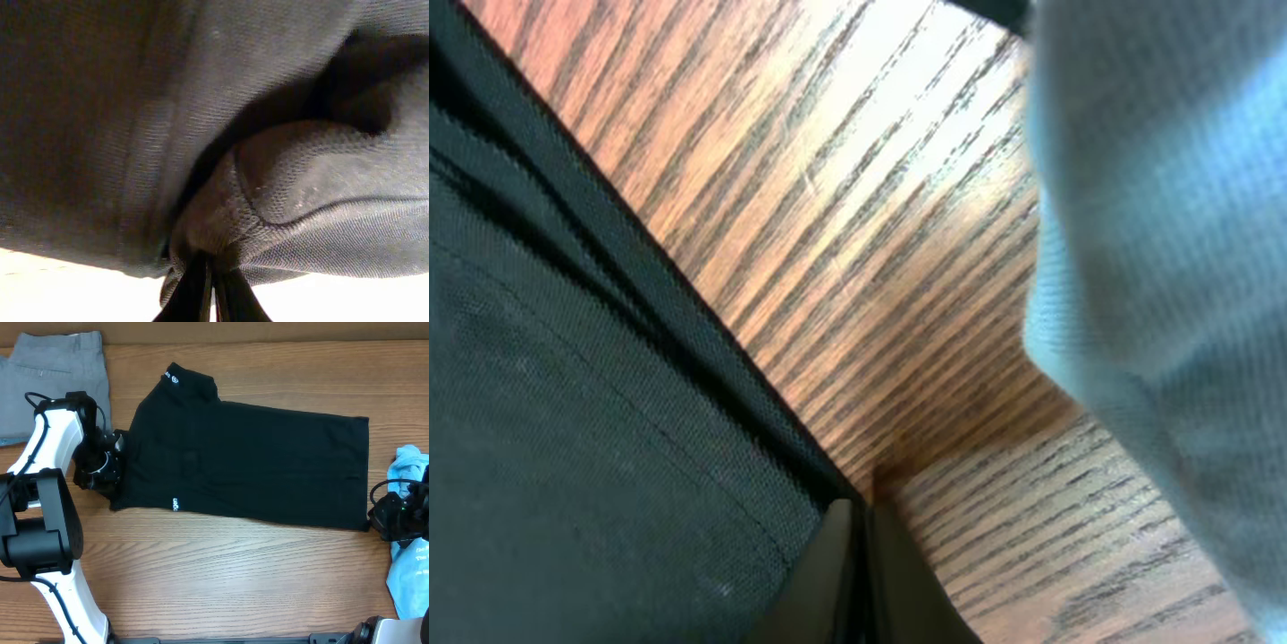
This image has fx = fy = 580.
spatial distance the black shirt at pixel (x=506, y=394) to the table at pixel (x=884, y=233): 3.7 inches
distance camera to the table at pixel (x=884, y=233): 3.4 inches
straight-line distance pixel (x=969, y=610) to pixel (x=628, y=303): 3.4 inches
